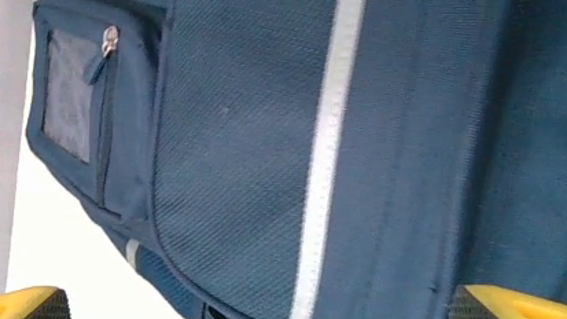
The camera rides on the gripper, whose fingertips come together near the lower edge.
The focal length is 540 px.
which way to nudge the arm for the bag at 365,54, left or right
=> Easy: right.
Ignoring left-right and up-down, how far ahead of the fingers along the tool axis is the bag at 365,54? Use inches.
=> 4.1 inches.
